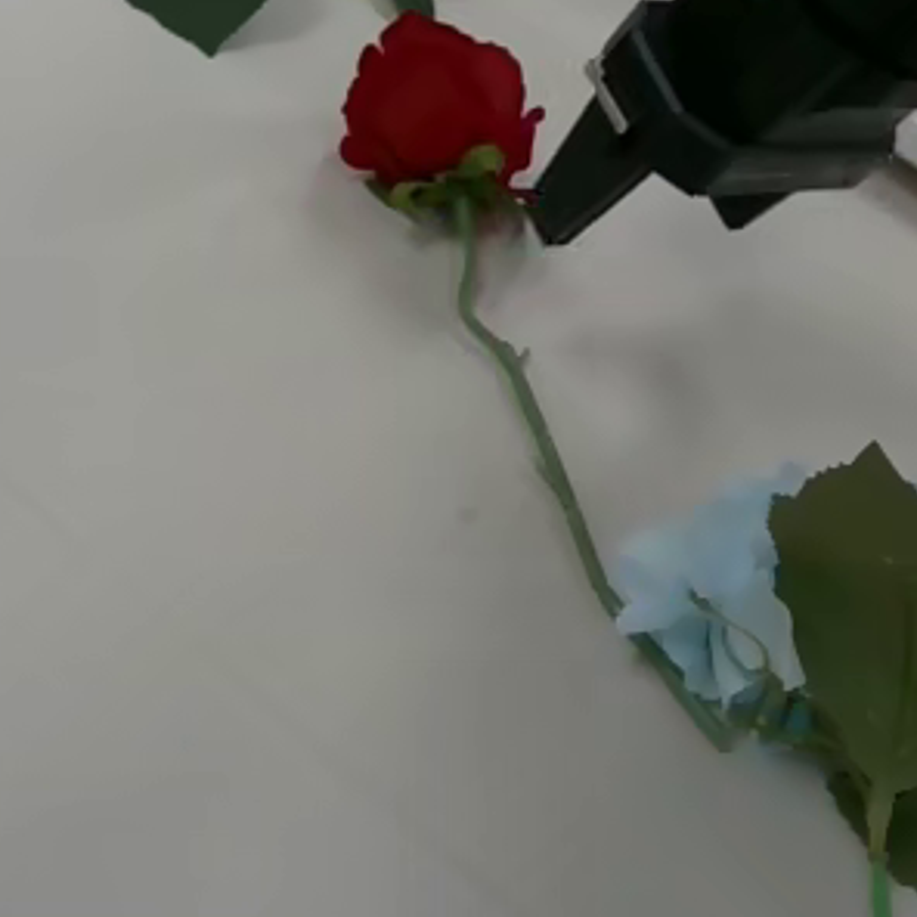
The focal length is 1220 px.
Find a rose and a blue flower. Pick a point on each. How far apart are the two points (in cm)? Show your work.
Rose: pixel (422, 97), depth ≈ 48.1 cm
Blue flower: pixel (707, 593), depth ≈ 36.0 cm
Offset across the image ≈ 19.8 cm
Depth offset = 48.1 − 36.0 = 12.1 cm
Straight-line distance = √(offset across the image² + depth offset²) = √(19.8² + 12.1²) = 23.2 cm
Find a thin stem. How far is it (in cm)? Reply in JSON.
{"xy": [506, 360], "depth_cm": 46.7}
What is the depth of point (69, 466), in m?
0.363
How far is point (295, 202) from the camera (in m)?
0.490
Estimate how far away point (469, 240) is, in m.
0.505
